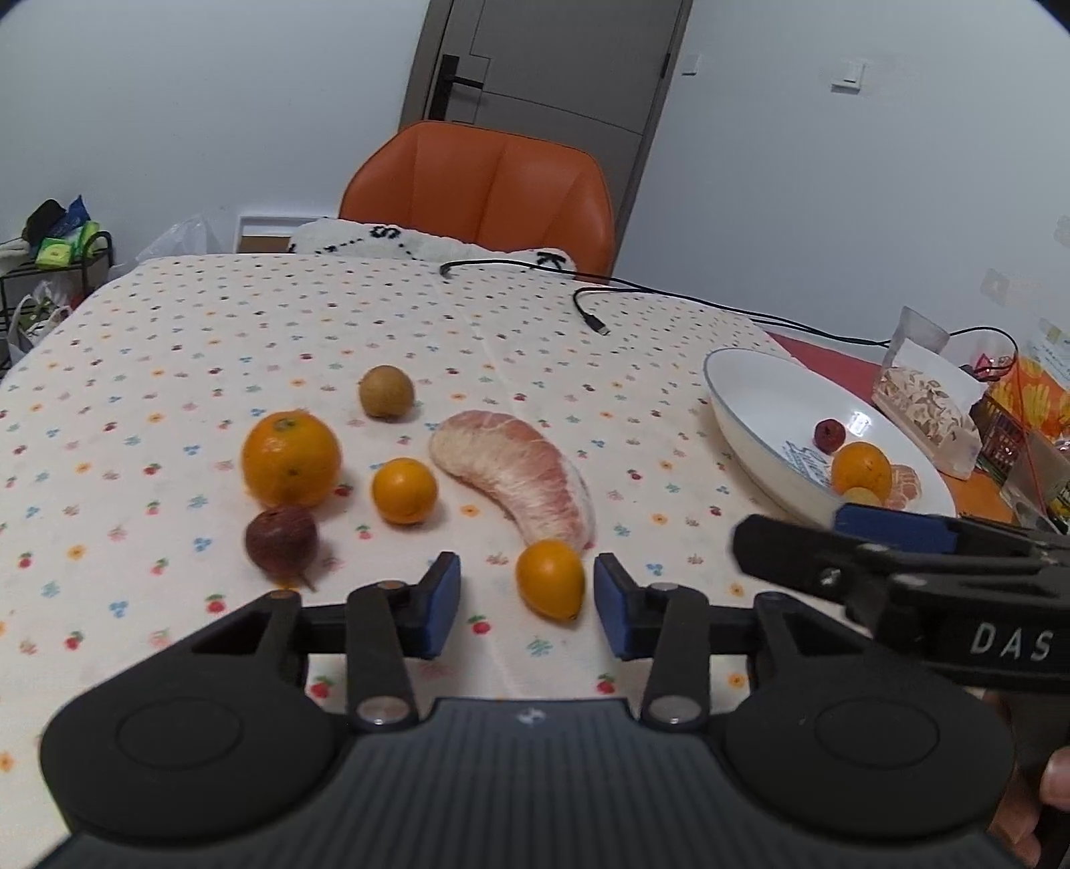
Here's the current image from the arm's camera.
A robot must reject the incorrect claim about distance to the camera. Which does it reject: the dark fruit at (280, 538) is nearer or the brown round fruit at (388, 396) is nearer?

the brown round fruit is nearer

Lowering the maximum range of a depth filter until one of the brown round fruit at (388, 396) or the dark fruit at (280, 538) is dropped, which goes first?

the brown round fruit

